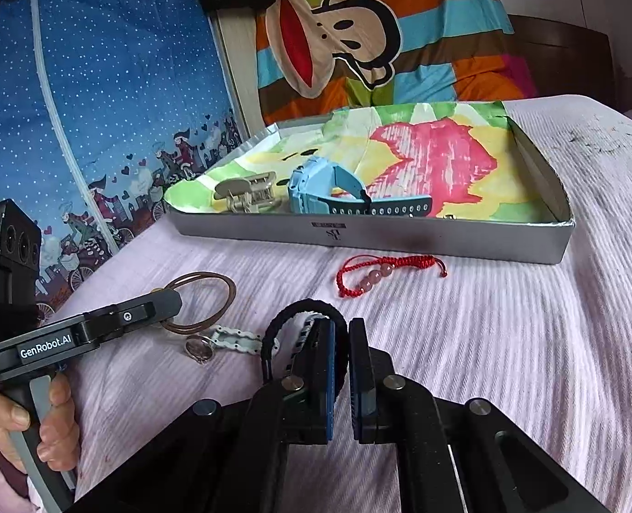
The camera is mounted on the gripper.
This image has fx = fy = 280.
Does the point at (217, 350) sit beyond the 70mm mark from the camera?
yes
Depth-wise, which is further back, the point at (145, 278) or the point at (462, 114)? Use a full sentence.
Comparing the point at (462, 114) and the point at (145, 278), the more distant object is the point at (462, 114).
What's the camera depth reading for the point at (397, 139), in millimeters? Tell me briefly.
The point at (397, 139) appears at a camera distance of 315mm.
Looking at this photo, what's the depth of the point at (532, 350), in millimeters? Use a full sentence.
From where the picture was taken, the point at (532, 350) is about 99mm away.
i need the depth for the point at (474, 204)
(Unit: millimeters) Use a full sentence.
The camera sees the point at (474, 204) at a depth of 199mm.
